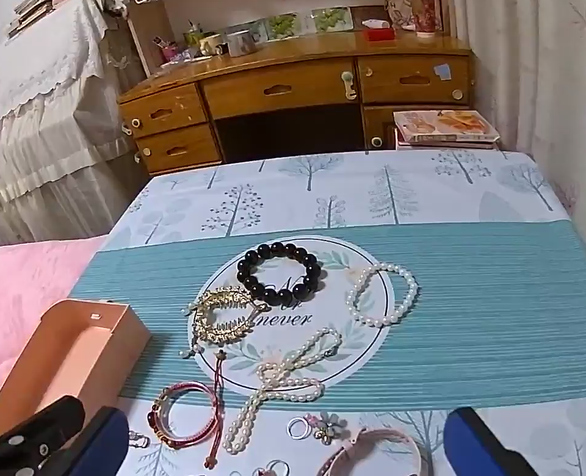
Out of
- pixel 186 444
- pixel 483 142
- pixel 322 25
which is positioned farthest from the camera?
pixel 322 25

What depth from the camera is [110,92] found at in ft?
4.17

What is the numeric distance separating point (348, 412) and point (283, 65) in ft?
3.42

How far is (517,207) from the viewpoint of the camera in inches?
16.28

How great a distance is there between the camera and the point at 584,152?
426mm

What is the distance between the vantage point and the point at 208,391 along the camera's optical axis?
0.959 feet

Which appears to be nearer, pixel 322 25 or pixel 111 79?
pixel 111 79

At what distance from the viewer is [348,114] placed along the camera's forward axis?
3.813 ft

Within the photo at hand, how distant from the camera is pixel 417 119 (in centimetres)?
90.3

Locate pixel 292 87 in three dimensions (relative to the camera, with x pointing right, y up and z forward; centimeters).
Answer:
(-0.2, 47.1, 109.8)

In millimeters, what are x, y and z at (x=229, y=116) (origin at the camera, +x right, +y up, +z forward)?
(-208, 412, 1194)

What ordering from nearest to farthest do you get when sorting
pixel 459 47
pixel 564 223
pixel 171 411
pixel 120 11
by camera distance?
pixel 171 411 < pixel 564 223 < pixel 459 47 < pixel 120 11

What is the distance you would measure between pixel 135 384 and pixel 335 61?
1011 millimetres

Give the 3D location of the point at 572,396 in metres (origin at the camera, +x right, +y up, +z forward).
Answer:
(0.228, -0.116, 0.219)

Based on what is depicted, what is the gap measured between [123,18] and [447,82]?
123.8 centimetres

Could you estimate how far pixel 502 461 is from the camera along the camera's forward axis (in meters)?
0.07

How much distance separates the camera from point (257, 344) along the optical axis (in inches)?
12.92

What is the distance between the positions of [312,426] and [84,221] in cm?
154.7

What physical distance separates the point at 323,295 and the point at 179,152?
111.2 cm

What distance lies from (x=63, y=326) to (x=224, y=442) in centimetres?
25.5

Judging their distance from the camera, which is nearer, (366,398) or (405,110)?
(366,398)

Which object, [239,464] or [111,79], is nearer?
[239,464]

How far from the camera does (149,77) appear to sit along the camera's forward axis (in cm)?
135.4
